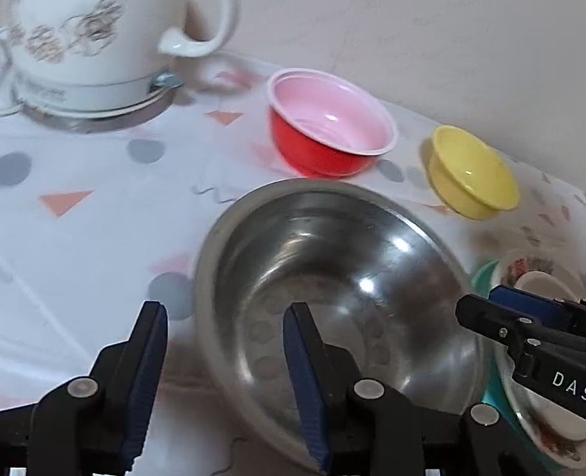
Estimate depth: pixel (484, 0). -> 374 millimeters
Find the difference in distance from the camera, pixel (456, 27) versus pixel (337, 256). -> 141 millimeters
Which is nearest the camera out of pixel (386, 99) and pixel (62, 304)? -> pixel (62, 304)
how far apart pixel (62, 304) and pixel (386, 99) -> 442 millimeters
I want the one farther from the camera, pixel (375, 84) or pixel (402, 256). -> pixel (375, 84)
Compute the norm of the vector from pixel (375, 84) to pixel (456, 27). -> 133 millimeters
